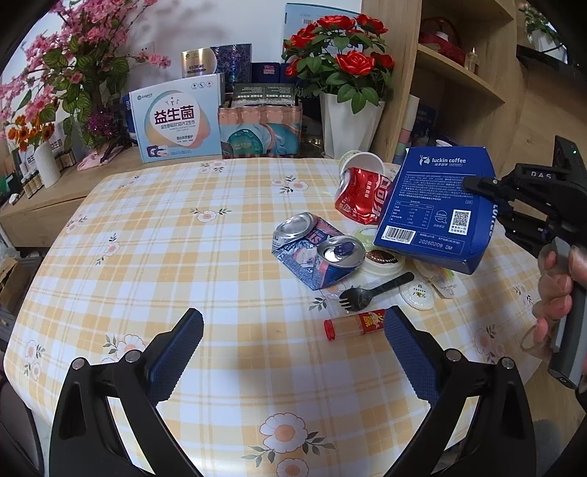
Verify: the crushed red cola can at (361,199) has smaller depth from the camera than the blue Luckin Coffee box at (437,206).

nope

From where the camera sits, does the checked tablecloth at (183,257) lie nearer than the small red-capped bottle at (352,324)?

nope

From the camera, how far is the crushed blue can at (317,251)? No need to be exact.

25 centimetres

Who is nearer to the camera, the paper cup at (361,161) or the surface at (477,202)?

the surface at (477,202)

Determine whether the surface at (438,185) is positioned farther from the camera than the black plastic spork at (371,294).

nope

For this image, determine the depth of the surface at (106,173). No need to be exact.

53 centimetres

